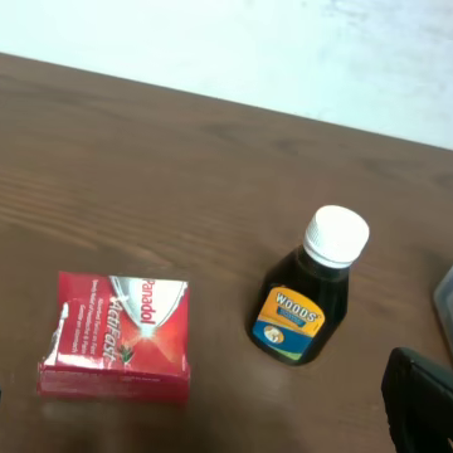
- side-to-side offset of the small dark brown bottle at column 301, row 308 from fingertips
Measure in millimeters. A rough figure will do.
- 72 mm right
- How far left or right of the fingertips is the red box at column 120, row 339 in millimeters? A rough figure will do.
- 34 mm left
- Lateral offset direction of the white cap at column 337, row 232 relative to the TCP: left or right?
- right
